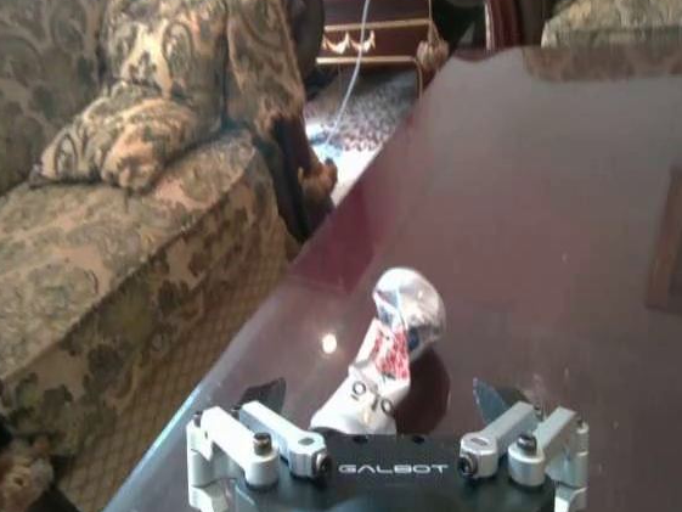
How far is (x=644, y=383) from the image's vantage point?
0.251m

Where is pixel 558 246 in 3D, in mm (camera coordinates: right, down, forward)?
(200, -7, 352)

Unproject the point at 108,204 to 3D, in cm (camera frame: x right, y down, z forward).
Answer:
(-43.7, -7.2, 76.2)

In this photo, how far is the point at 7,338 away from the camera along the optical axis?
1.936 ft

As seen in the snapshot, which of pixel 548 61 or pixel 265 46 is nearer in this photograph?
pixel 548 61

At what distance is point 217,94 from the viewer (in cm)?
88.4

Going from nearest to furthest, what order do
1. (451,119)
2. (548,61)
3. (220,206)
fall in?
(451,119) → (548,61) → (220,206)

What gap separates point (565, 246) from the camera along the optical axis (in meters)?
0.350

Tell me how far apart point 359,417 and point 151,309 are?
55.6cm

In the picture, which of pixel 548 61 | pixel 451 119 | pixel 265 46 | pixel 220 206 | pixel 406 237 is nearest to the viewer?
pixel 406 237

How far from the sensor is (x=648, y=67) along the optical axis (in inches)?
21.06

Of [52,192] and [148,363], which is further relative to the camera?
[52,192]

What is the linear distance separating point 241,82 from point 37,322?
496 mm

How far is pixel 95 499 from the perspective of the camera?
2.318 feet

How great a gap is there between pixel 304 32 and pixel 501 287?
0.810 m

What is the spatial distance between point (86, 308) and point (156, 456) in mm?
388

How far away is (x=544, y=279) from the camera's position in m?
0.331

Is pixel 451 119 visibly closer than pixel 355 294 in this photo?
No

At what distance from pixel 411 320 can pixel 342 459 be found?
0.154 m

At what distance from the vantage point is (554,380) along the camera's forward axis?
269 millimetres

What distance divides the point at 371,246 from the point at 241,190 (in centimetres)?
44.6

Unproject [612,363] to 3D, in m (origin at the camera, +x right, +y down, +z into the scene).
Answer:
(0.191, 0.056, 0.266)

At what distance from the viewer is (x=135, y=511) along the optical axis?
0.286m
